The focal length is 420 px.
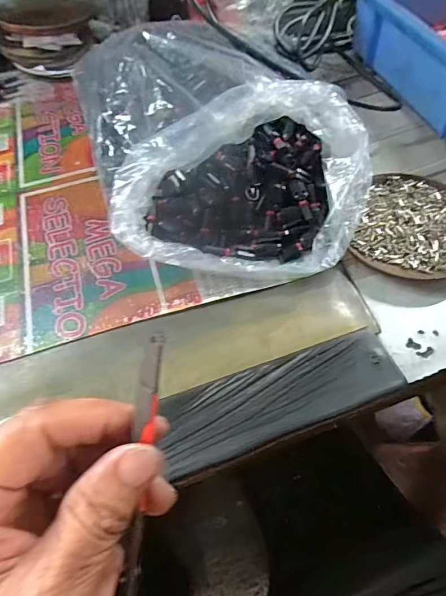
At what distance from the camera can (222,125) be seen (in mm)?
317

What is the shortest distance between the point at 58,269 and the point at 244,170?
0.18m

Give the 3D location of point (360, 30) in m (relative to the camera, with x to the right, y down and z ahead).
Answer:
(0.158, -0.306, 0.478)

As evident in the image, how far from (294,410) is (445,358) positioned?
0.385ft

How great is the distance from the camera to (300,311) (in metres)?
0.32

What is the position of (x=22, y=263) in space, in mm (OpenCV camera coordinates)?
(-173, -30, 360)

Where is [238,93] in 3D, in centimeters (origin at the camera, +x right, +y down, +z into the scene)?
(1.1, -15.1, 30.8)

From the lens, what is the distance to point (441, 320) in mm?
311

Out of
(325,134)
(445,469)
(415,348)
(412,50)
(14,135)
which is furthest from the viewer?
(445,469)

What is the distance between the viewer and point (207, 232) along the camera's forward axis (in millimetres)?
347

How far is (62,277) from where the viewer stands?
13.79 inches

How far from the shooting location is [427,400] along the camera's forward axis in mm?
880

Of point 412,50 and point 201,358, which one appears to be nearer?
point 201,358

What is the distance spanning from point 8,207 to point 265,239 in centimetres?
24.9

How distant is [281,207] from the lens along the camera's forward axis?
0.35 m

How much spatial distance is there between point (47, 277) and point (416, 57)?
0.41 metres

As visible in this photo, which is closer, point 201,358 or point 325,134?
point 201,358

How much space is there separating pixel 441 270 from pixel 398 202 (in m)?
0.07

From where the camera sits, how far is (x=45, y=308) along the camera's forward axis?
0.33 meters

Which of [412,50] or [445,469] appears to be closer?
[412,50]

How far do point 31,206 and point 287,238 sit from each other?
24.4 centimetres

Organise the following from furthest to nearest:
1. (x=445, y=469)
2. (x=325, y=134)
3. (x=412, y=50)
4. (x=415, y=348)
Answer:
(x=445, y=469) → (x=412, y=50) → (x=325, y=134) → (x=415, y=348)

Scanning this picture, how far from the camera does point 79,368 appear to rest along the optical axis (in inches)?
11.76
